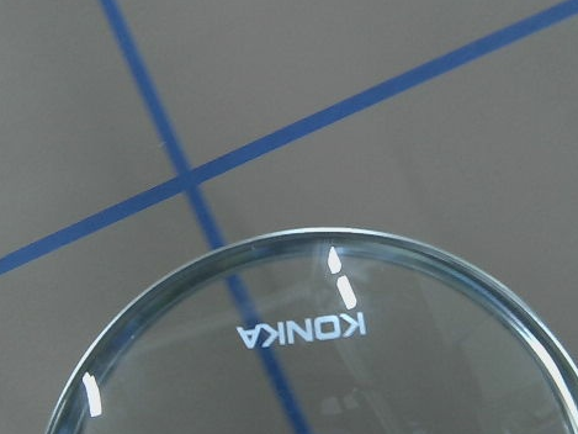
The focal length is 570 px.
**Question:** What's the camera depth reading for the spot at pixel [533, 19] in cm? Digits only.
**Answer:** 32.4

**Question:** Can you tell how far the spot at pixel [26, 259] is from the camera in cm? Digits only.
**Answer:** 35.5

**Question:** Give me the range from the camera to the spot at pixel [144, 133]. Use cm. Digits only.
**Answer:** 34.8

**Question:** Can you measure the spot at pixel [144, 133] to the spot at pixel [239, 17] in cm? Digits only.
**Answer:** 8.9

